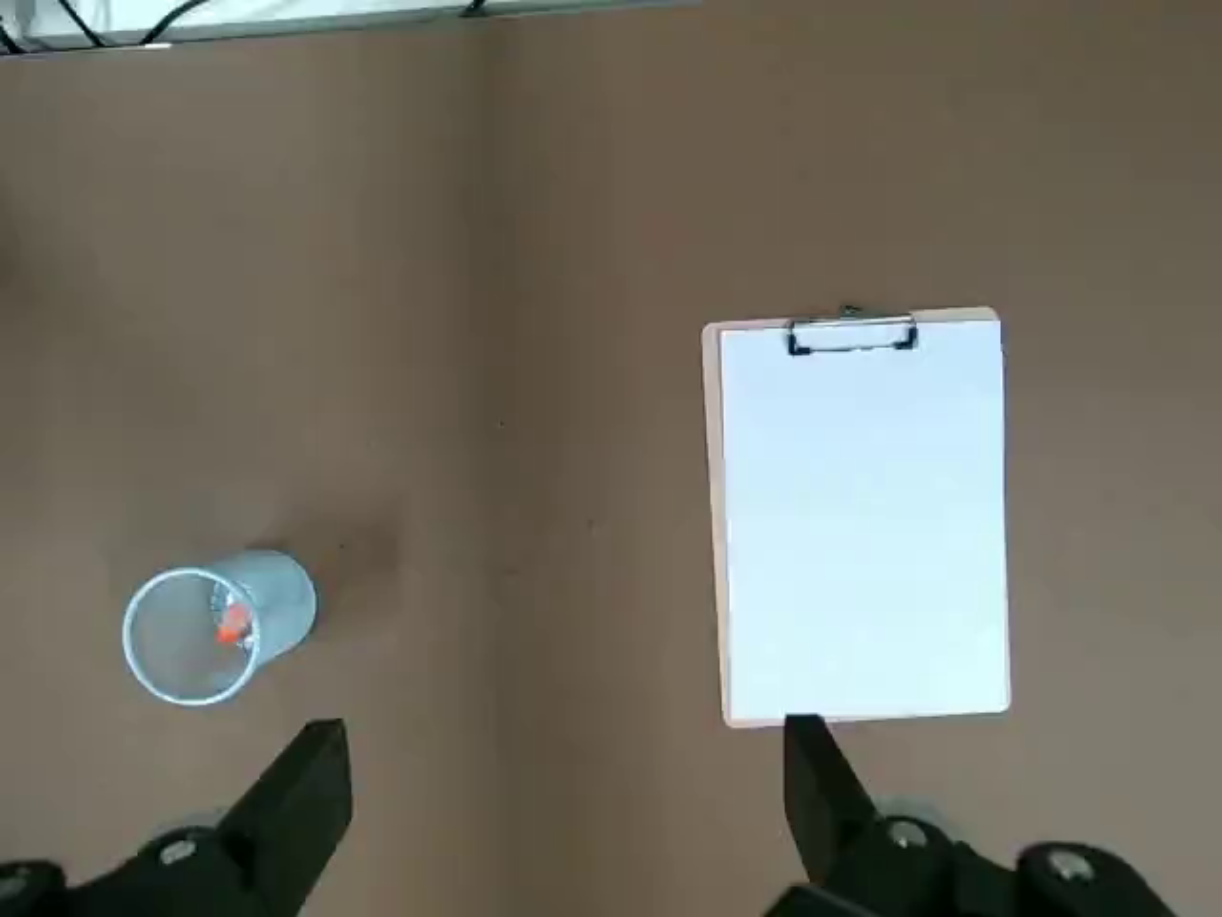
Q: Set the gripper width for the clipboard located at (x=860, y=522): how wide is it in m? Just the number.
A: 0.224
Q: Depth reading at the clipboard located at (x=860, y=522) in m? Just the number.
A: 0.565
Q: the depth at the blue cup located at (x=207, y=627) in m? Just the number.
A: 0.533
Q: How far does the clipboard located at (x=860, y=522) sit from the blue cup located at (x=207, y=627) in m? Just the number.
A: 0.490
